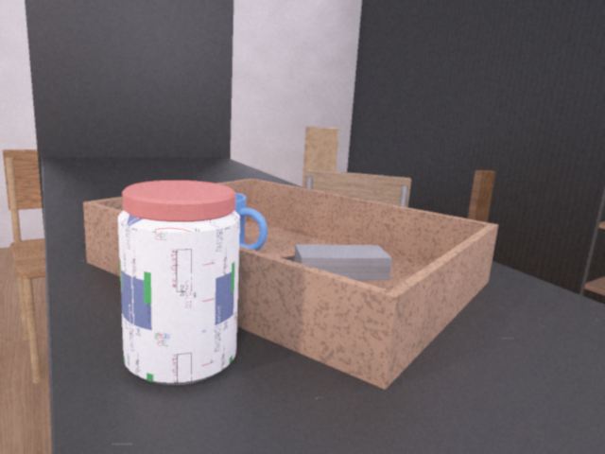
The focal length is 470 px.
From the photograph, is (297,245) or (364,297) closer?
(364,297)

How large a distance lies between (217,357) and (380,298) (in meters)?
0.13

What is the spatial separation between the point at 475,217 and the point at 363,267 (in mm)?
1828

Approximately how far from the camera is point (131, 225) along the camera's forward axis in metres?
0.31

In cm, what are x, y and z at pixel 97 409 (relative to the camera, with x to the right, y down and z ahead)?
(-13.6, 12.1, 31.1)

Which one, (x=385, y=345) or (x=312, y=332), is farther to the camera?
(x=312, y=332)

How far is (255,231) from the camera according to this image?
2.431 feet

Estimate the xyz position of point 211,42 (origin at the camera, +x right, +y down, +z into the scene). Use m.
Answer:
(-0.295, -0.597, 1.510)

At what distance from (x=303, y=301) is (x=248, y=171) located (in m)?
1.01

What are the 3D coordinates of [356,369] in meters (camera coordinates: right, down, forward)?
(0.042, 0.111, 0.365)

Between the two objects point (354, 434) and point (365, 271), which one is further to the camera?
point (365, 271)

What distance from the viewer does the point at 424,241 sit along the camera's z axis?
24.51 inches

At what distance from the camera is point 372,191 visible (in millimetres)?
1862

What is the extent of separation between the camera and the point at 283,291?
39.5cm

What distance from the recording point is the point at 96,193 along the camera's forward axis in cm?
94.8

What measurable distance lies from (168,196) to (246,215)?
0.850 feet

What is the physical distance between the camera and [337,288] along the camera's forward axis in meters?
0.36

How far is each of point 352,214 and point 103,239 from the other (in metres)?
0.33

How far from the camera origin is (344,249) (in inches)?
22.89

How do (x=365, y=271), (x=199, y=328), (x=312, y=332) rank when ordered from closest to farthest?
1. (x=199, y=328)
2. (x=312, y=332)
3. (x=365, y=271)

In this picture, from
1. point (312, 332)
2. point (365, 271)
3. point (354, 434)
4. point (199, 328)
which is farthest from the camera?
point (365, 271)

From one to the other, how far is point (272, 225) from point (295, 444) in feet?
1.64

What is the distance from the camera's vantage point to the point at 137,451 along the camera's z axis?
0.28 metres
